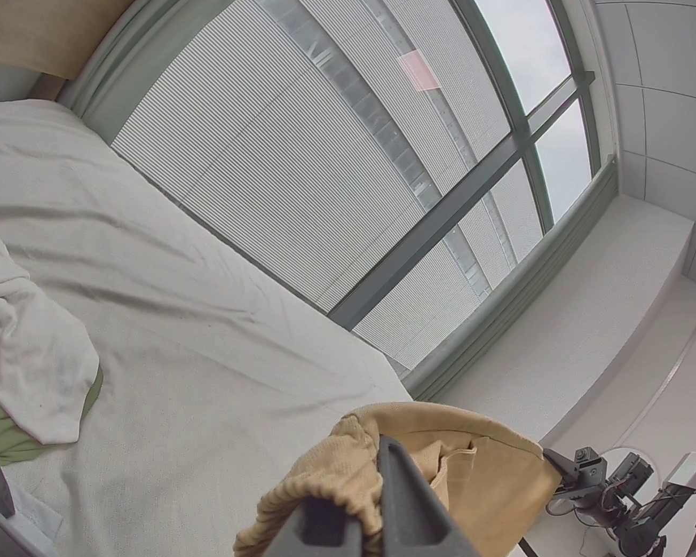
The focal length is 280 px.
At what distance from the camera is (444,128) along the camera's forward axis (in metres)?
1.317

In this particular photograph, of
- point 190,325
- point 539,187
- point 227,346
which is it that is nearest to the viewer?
point 190,325

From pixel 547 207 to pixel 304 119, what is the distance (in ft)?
6.249

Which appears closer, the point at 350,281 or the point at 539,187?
the point at 350,281

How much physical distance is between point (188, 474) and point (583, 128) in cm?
293.7

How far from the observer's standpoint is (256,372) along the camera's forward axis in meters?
0.538

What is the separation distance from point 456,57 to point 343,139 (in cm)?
77.3

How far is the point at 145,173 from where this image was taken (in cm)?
89.5

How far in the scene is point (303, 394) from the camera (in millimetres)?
607

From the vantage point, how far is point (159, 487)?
0.715 feet

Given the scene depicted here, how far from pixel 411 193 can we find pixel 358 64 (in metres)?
0.685

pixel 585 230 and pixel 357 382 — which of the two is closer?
pixel 357 382

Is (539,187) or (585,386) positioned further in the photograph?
(539,187)

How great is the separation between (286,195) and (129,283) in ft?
2.809

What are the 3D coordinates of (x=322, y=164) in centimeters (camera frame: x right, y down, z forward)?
(-11.8, -50.7, 118.9)

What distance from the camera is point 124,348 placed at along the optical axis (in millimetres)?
324

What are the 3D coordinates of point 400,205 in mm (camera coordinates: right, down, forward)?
(274, -389, 1436)

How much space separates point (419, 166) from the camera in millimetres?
1372

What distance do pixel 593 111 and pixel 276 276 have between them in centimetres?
272.3

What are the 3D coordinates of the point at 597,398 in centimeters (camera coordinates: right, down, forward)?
(210.0, 99.4, 166.7)

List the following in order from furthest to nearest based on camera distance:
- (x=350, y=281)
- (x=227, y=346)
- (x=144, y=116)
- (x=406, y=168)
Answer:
1. (x=350, y=281)
2. (x=406, y=168)
3. (x=144, y=116)
4. (x=227, y=346)

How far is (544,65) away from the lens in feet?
4.370

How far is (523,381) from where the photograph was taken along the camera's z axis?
1659 millimetres
